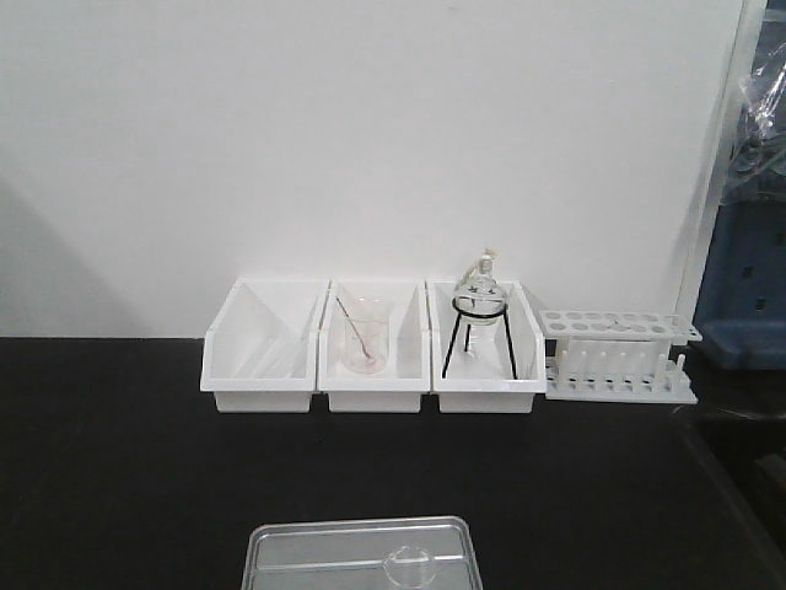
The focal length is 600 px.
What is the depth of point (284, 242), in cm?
98.2
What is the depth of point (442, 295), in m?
1.000
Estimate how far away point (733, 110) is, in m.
0.862
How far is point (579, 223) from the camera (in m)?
0.961
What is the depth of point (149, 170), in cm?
94.0
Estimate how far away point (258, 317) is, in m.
1.022
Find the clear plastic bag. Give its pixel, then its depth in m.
(754, 172), 0.835 m
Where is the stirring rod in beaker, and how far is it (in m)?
(361, 341), 0.988 m
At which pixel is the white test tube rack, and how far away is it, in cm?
(607, 355), 92.5 cm
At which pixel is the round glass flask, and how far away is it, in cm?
(482, 299), 90.6 cm
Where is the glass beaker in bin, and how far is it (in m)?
(366, 316), 1.015 m
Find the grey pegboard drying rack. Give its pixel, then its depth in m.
(739, 318), 0.991 m
